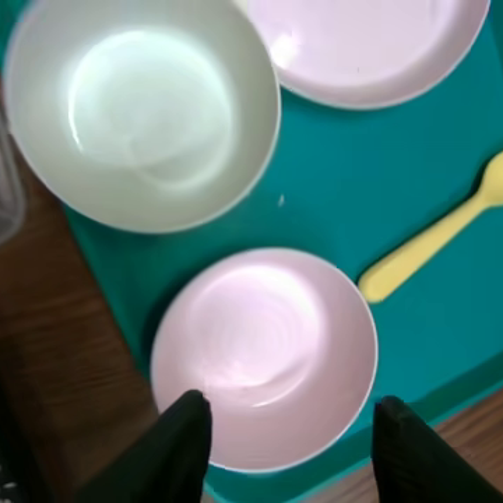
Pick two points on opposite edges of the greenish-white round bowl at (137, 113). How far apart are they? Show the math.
True size ≈ 11.8 cm
Edges: (9, 116), (280, 116)
Size in pixels = 280 - 9 = 271 px
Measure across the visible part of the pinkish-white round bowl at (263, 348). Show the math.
True size ≈ 11.8 cm
Edges: (193, 280), (340, 435)
Size in pixels = √((340 - 193)² + (435 - 280)²) = 214 px
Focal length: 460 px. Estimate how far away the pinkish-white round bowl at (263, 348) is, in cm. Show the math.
Distance from the camera = focal length · true size / size in pixels = 460 · 11.8 / 214 = 25.4 cm
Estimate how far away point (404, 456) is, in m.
0.071
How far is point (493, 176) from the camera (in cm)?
30.4
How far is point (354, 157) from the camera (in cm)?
28.5
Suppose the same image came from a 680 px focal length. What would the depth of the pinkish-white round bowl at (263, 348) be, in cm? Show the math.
Distance from the camera = focal length · true size / size in pixels = 680 · 11.8 / 214 = 37.5 cm
